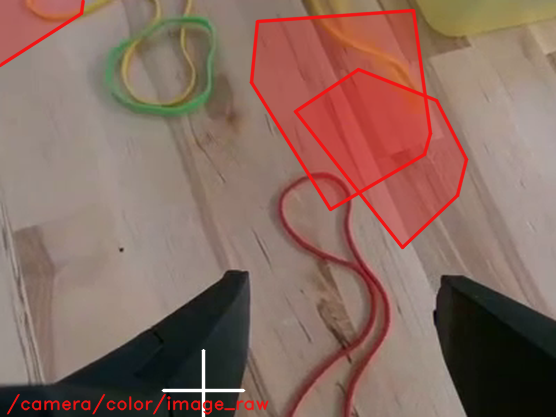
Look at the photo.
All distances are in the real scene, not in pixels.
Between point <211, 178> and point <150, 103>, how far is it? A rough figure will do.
5 cm

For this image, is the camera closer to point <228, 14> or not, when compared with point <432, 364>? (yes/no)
No

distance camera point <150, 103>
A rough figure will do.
23 cm

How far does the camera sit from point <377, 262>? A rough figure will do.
21 cm

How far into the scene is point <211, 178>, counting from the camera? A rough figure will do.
22 cm

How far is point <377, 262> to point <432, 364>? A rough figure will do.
5 cm

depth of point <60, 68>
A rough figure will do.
24 cm

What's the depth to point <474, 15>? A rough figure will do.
24 cm

